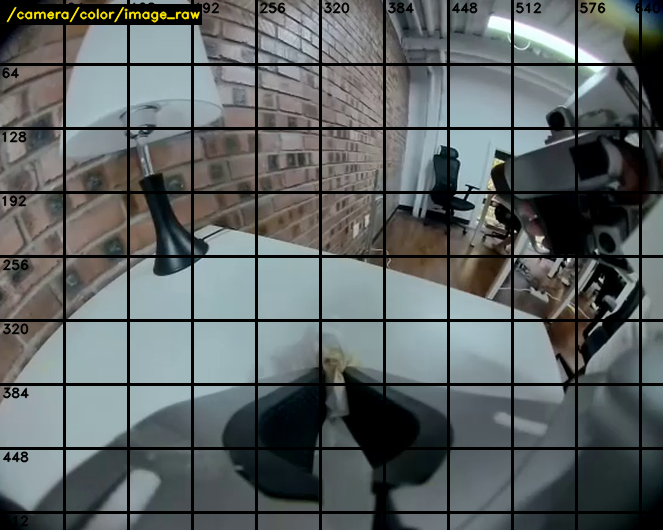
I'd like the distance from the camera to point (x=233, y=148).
Around 354 mm.
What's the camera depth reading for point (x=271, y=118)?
Roughly 415 mm.
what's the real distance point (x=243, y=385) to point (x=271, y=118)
roughly 603 mm
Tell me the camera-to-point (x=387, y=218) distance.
2269 mm or so.
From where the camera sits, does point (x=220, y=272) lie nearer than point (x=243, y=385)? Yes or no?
no
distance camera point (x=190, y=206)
Maybe 308 mm.
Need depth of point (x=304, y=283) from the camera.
It's about 187 mm away.
